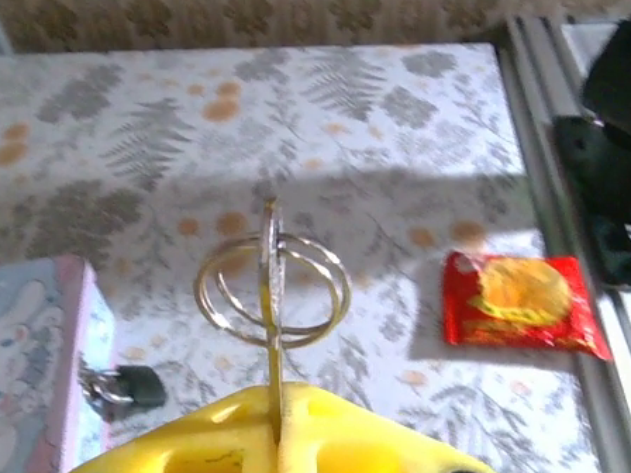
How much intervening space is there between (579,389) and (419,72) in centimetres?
38.8

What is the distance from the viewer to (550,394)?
0.37 metres

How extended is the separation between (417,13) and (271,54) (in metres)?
0.20

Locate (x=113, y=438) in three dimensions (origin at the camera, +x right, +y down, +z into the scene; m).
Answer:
(-0.136, 0.136, 0.363)

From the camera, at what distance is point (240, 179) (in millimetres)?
527

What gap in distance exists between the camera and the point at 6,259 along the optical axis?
1.547 ft

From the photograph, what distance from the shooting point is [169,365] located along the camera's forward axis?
1.304 ft

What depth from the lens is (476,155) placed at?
533 mm

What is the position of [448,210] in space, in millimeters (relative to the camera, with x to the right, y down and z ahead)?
(115, -23, 487)

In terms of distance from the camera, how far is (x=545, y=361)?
389 mm

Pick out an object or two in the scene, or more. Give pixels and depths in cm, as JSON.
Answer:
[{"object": "padlock", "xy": [123, 389], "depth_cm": 35.6}]

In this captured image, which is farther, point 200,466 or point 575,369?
point 575,369

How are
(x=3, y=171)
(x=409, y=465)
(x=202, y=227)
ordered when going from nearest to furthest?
(x=409, y=465) → (x=202, y=227) → (x=3, y=171)

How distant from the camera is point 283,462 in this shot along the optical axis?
6.7cm

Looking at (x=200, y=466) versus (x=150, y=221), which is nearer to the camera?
(x=200, y=466)

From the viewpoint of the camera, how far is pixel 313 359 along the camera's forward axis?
0.40 meters

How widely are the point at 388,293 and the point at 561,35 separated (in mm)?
434

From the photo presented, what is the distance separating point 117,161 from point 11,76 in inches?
10.59
